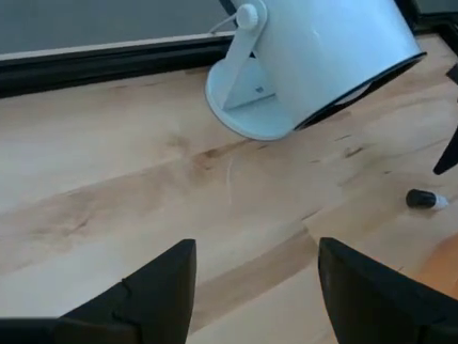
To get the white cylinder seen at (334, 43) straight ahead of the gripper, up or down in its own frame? up
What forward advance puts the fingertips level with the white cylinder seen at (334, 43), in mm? 150
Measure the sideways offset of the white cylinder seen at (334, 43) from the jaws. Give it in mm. 59 right
